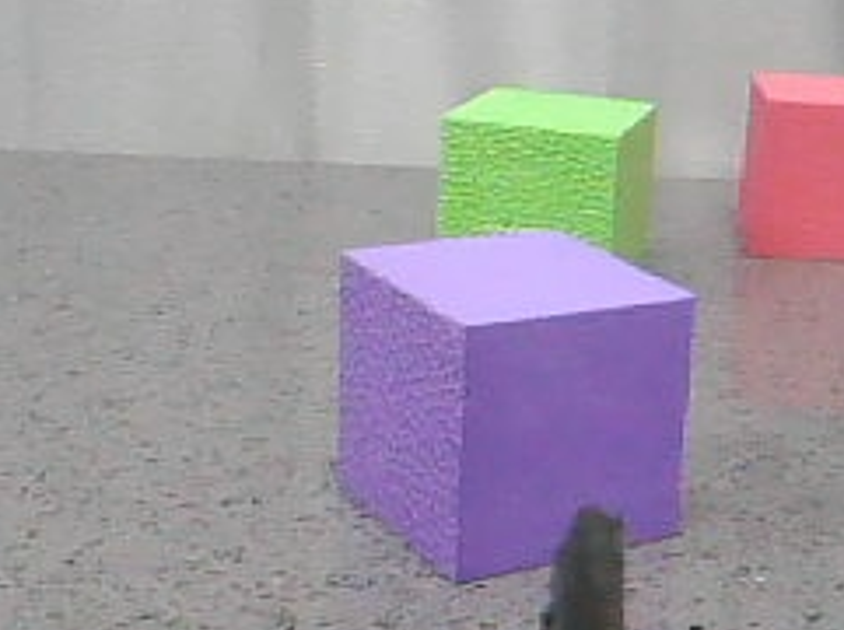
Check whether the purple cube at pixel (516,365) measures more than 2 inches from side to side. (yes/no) Yes.
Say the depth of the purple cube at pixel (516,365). 36.0 centimetres.
